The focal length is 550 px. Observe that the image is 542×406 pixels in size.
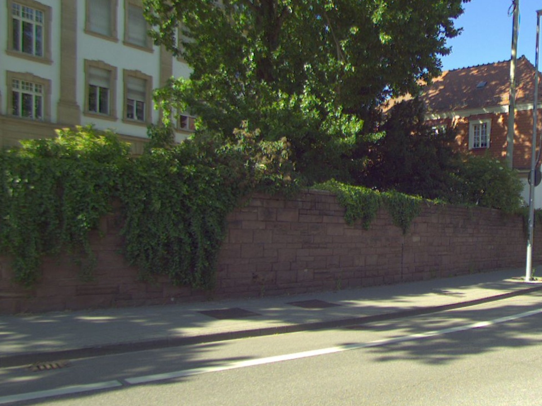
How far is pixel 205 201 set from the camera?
438 inches

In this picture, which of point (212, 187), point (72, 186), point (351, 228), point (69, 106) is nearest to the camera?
point (72, 186)

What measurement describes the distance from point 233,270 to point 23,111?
84.5 feet

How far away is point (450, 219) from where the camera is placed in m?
17.6

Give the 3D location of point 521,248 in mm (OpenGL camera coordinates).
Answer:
(10582, -1805, -22047)

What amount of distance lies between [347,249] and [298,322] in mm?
4806

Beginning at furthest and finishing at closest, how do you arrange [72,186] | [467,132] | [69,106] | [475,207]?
[69,106], [467,132], [475,207], [72,186]

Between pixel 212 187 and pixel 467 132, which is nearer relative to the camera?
pixel 212 187

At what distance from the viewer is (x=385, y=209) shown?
1500cm

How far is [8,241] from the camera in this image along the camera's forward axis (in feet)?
31.8

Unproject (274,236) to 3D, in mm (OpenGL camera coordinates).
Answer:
(102, -730, -12507)

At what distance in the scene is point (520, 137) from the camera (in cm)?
2661

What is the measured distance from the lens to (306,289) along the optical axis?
42.6 feet

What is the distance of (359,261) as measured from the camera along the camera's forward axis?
14.2 m

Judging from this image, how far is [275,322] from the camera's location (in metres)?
9.28

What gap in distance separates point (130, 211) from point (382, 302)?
5.33 meters

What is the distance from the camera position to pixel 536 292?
1424cm

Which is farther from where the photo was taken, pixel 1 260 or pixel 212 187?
pixel 212 187

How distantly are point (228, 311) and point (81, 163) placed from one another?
357 centimetres

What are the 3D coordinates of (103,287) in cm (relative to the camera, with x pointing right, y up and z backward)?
(-295, -148, -1059)

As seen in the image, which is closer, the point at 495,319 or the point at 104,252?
the point at 495,319

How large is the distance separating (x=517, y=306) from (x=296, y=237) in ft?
17.2

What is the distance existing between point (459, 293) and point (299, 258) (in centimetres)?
412
